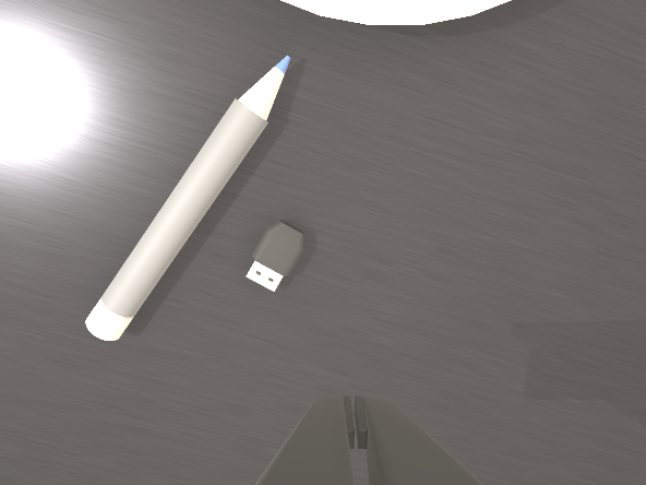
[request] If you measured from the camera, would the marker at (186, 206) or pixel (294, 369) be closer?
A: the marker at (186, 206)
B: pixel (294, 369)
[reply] A: the marker at (186, 206)
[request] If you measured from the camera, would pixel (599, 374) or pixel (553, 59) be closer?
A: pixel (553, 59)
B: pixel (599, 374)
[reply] A: pixel (553, 59)
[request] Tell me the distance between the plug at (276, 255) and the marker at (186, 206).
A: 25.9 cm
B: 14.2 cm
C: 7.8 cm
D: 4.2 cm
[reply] D: 4.2 cm
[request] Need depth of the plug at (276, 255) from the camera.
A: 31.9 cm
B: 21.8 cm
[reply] B: 21.8 cm
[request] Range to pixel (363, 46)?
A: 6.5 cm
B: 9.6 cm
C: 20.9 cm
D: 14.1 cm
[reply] C: 20.9 cm
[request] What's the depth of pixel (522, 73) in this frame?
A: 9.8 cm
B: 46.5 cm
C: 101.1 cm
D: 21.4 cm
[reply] D: 21.4 cm
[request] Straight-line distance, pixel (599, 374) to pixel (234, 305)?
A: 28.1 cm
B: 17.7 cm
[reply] B: 17.7 cm
